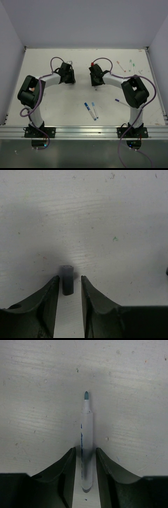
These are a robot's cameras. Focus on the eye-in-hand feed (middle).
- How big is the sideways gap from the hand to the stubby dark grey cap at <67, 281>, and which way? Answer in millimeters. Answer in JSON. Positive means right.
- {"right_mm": -3}
